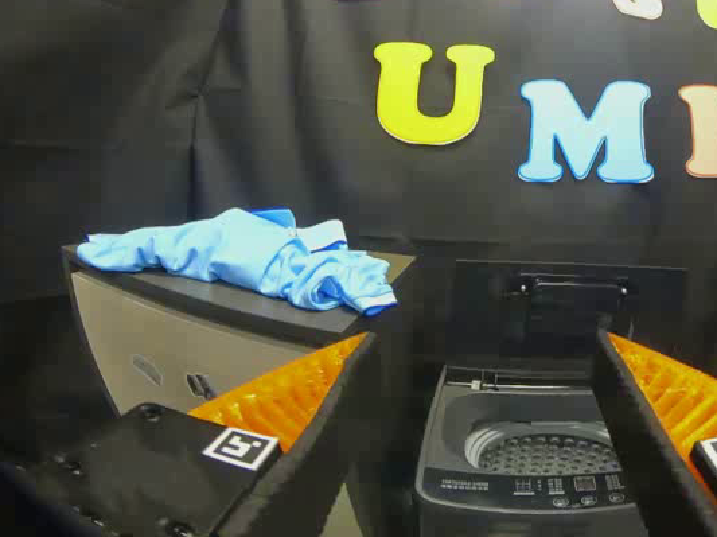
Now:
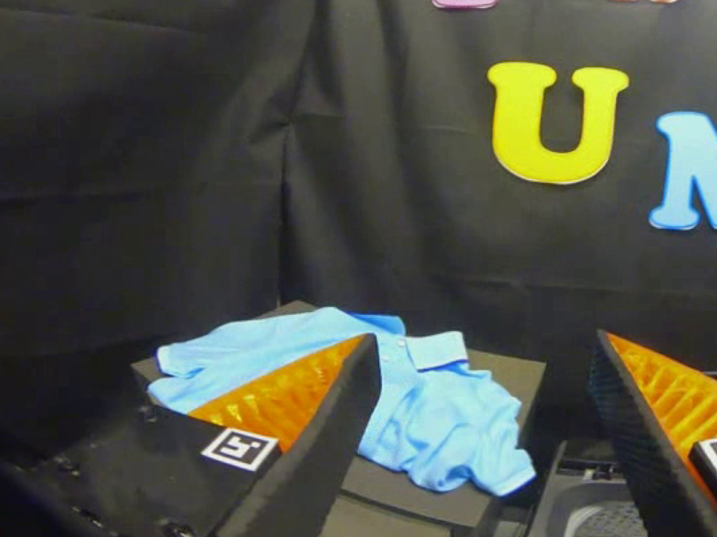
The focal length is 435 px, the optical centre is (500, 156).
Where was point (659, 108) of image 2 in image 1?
[523, 78]
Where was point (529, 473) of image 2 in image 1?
[396, 299]
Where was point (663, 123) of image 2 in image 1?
[526, 89]
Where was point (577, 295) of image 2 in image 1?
[456, 244]
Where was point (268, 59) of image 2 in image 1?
[189, 39]
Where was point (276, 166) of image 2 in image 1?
[187, 131]
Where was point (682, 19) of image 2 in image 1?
[544, 5]
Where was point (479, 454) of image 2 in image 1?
[353, 277]
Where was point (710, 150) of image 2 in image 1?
[569, 111]
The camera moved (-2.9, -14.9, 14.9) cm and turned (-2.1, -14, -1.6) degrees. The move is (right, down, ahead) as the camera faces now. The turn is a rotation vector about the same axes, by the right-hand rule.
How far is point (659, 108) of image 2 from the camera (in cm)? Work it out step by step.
Same point in image 1: (523, 78)
Lens distortion: too large to triangulate
Depth ≈ 94.2 cm
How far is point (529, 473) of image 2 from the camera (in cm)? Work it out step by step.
Same point in image 1: (396, 299)
Lens distortion: too large to triangulate
Depth ≈ 25.1 cm
